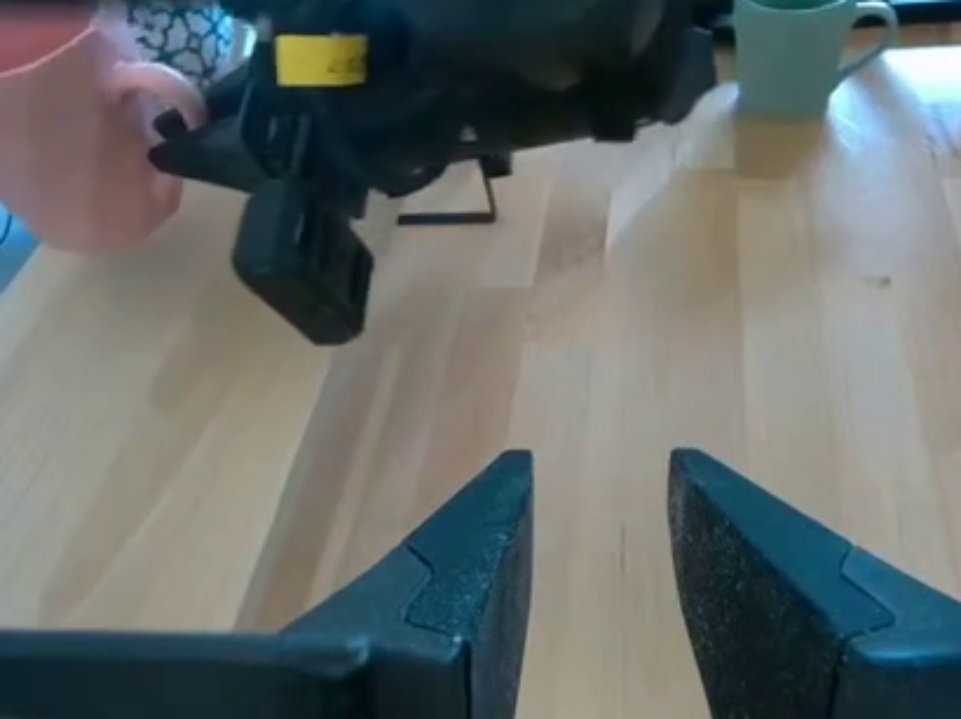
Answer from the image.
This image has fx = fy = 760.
Question: Turned upside down by a half turn, would the image show the blue-flowered mug near (x=188, y=33) in its left half?
Answer: no

Question: In a depth map coloured red for near and blue for far, would the pink mug near (x=22, y=80) be bluer than the blue-flowered mug near (x=188, y=33)?
Answer: no

